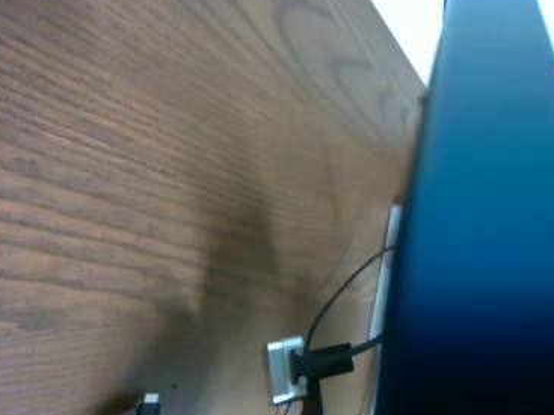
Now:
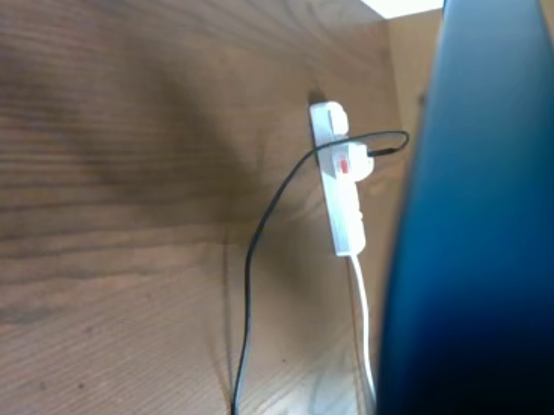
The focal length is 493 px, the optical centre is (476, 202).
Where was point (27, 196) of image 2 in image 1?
[208, 219]
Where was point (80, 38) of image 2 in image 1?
[279, 115]
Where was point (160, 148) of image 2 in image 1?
[291, 208]
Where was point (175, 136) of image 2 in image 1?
[303, 202]
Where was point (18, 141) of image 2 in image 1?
[220, 177]
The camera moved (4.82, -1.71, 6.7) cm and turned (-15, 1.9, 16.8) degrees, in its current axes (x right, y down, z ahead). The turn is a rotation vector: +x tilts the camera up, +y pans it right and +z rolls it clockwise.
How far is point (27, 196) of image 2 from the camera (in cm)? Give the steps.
Same point in image 1: (208, 219)
Lens distortion: too large to triangulate
Depth: about 27.2 cm
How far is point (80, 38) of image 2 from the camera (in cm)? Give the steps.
Same point in image 1: (279, 115)
Lens distortion: too large to triangulate
Depth: about 31.7 cm
